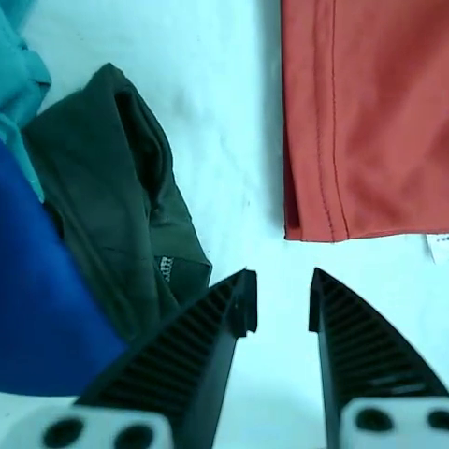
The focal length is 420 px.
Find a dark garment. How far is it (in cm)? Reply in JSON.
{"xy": [98, 147], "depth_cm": 15.1}
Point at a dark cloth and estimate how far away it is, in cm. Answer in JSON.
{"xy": [46, 339], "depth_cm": 15.6}
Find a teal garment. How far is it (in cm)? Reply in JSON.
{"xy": [12, 75], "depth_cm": 14.2}
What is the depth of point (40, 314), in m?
0.152
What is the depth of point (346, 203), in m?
0.185
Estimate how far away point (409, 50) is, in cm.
16.7
